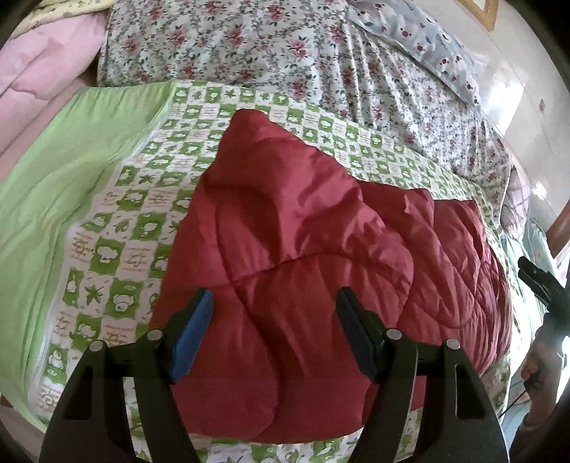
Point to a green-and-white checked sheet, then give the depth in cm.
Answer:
(117, 228), 23.0 cm

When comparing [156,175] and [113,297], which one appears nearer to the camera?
[113,297]

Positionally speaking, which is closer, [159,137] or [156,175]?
[156,175]

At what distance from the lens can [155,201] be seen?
0.894ft

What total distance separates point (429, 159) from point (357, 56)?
0.424 metres

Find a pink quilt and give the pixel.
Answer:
(39,71)

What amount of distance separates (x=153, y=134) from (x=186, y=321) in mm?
435

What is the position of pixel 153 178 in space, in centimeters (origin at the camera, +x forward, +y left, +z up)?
(29.8, 19.0, 8.6)

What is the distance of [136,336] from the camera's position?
17.2 centimetres

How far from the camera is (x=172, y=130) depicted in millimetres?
395

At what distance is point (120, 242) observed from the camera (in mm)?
220

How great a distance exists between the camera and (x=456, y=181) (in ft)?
1.952

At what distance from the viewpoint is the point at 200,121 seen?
1.395 feet

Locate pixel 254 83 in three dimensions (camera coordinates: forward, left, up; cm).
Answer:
(44.6, 5.0, 36.5)

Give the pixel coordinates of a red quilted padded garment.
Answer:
(302, 256)

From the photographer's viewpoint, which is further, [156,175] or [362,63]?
[362,63]

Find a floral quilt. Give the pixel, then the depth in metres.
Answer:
[270, 46], 0.365 metres

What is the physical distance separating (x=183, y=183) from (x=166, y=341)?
0.931ft

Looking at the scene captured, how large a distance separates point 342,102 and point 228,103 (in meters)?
0.294

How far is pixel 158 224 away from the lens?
25.3cm

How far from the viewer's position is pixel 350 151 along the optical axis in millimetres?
502
